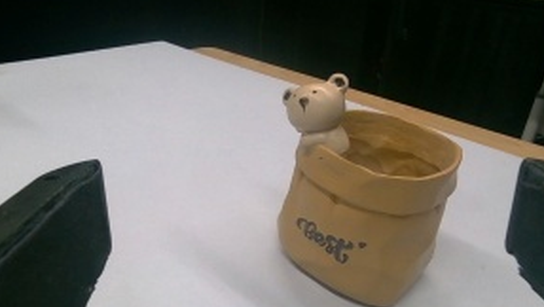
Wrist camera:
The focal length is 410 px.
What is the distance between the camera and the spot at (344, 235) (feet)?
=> roughly 0.6 feet
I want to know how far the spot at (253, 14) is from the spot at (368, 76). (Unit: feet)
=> roughly 1.7 feet
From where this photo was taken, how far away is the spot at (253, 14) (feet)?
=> roughly 5.1 feet
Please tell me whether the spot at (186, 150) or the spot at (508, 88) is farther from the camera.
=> the spot at (508, 88)
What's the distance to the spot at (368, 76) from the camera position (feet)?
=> roughly 5.4 feet
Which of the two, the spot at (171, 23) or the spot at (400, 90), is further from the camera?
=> the spot at (400, 90)
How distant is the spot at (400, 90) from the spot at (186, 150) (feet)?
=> roughly 5.1 feet
